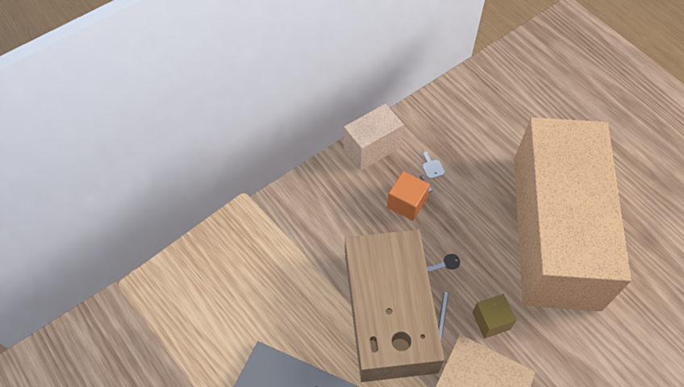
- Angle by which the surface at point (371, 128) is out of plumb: 90 degrees
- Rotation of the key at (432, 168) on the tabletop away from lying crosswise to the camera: 71 degrees
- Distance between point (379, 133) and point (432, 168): 0.10 metres
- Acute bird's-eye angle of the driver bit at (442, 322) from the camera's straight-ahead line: 13 degrees
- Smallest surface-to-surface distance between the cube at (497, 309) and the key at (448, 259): 0.07 metres
